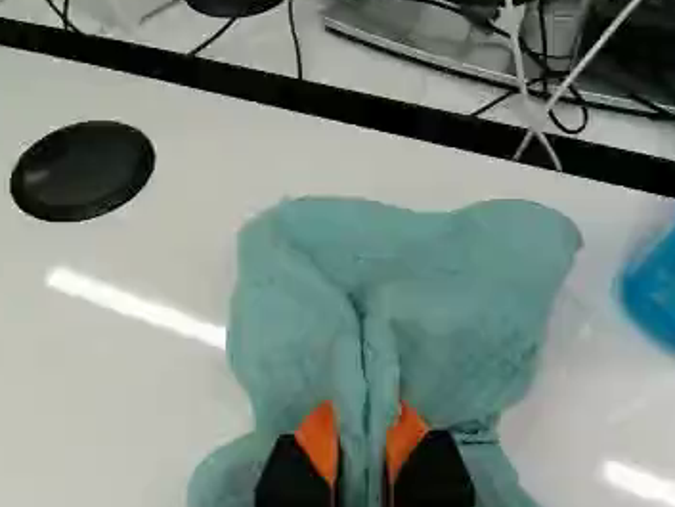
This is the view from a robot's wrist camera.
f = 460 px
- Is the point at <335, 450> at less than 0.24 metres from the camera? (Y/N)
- Y
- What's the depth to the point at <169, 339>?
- Roughly 0.237 metres
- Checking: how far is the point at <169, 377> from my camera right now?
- Roughly 0.224 metres
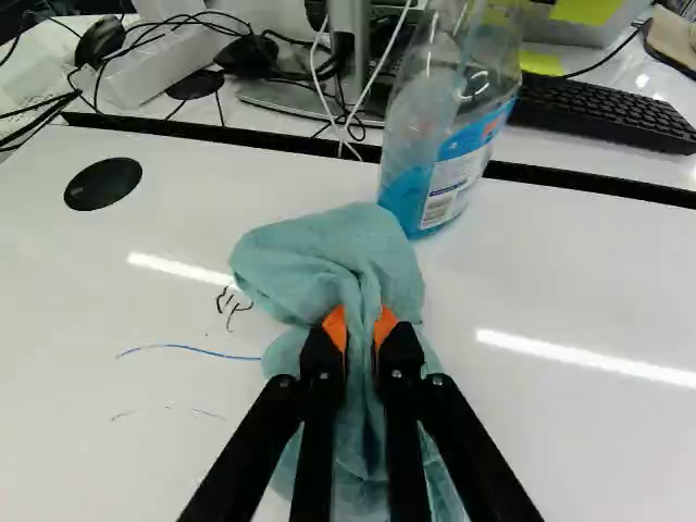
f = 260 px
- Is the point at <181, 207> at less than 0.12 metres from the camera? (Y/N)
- N
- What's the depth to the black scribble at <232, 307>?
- Roughly 0.229 metres
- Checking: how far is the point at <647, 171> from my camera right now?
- Roughly 0.311 metres
